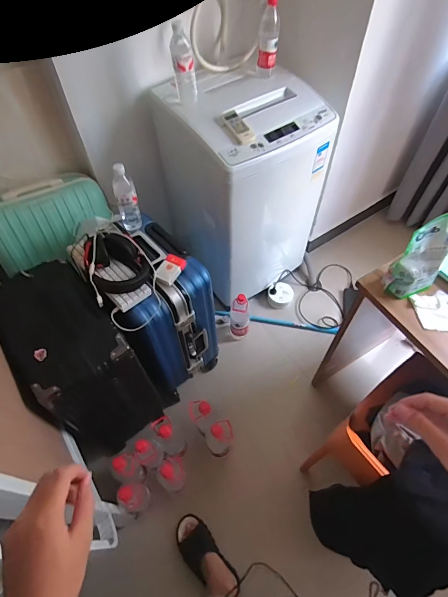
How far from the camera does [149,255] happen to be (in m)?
1.131

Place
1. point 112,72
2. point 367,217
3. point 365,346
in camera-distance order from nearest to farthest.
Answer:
point 112,72 < point 365,346 < point 367,217

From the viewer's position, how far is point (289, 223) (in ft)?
6.316

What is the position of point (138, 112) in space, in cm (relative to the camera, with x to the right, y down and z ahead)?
(-32.0, -69.5, 135.0)

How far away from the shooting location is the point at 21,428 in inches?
32.18

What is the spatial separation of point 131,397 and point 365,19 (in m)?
1.407

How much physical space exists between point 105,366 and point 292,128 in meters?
0.954

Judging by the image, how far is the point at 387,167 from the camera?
74.42 inches

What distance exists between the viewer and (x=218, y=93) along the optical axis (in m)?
1.269

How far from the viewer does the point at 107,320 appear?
1.011 metres

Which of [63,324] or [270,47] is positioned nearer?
[63,324]

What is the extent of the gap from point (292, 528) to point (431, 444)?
1.299 metres

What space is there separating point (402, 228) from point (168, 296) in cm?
169.4

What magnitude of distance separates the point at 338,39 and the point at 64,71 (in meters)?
0.894

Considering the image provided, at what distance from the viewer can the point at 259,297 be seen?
189.1cm

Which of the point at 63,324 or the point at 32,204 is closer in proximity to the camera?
the point at 63,324

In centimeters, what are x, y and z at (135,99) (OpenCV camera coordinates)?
(-31.9, -71.8, 129.8)

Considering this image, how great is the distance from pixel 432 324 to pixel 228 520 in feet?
3.636

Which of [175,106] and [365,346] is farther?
[365,346]

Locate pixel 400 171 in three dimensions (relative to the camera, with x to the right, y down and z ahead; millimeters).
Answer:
(945, -682, 1934)

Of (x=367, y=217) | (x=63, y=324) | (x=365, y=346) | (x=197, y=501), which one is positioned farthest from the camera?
(x=367, y=217)

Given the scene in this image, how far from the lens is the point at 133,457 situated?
1.171 m

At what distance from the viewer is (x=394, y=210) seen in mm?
2106
